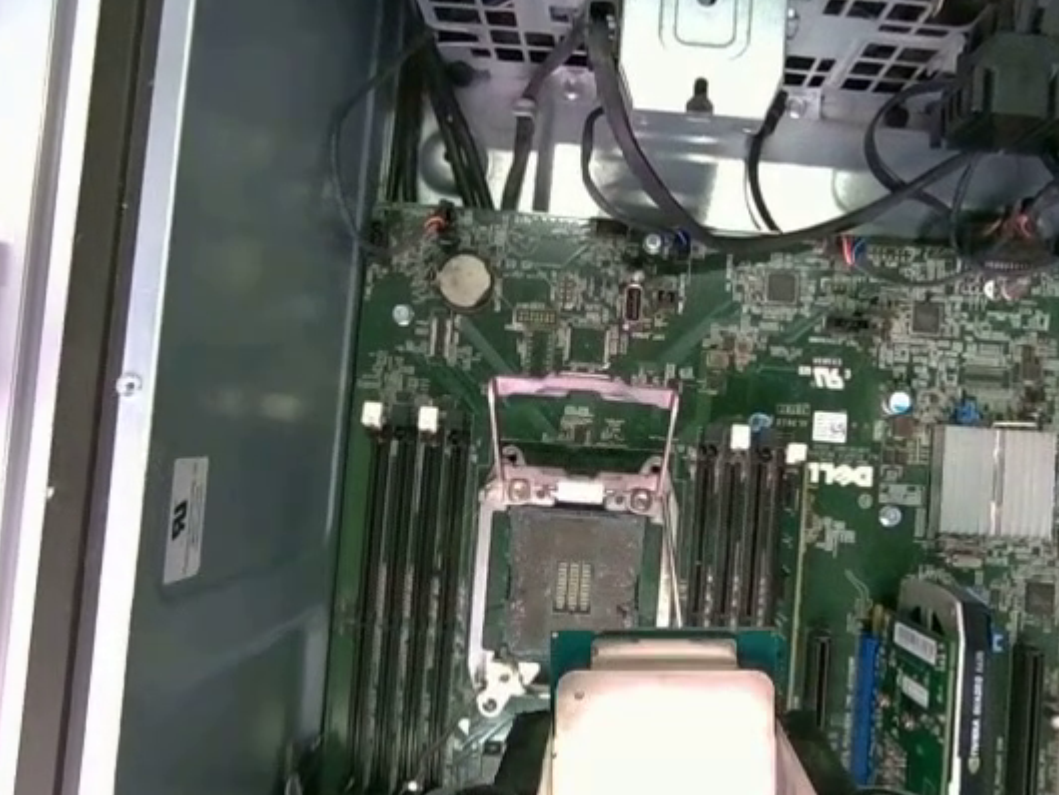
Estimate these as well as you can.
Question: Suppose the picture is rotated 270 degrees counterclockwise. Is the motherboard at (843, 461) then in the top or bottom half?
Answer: bottom

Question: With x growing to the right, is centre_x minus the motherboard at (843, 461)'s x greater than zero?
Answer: no

